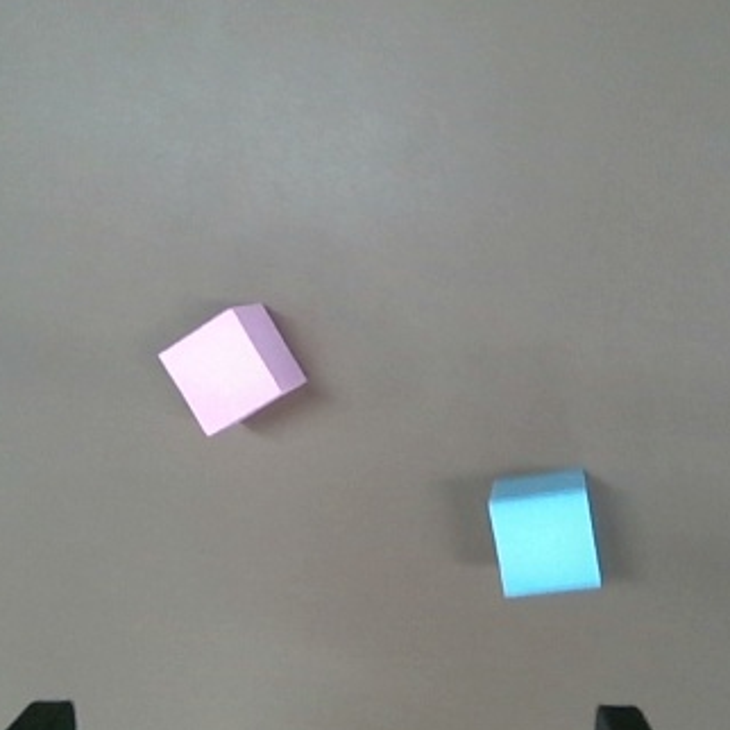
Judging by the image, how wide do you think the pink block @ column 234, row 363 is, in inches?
A grasp on the pink block @ column 234, row 363 requires a jaw opening of about 2.9 in.
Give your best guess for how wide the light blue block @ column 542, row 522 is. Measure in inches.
The breadth of the light blue block @ column 542, row 522 is about 2.3 in.
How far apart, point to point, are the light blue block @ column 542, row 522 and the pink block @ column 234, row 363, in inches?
The estimated distance from the pink block @ column 234, row 363 to the light blue block @ column 542, row 522 is 8.5 in.
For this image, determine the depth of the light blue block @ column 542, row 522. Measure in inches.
The depth at the light blue block @ column 542, row 522 is 21.1 in.
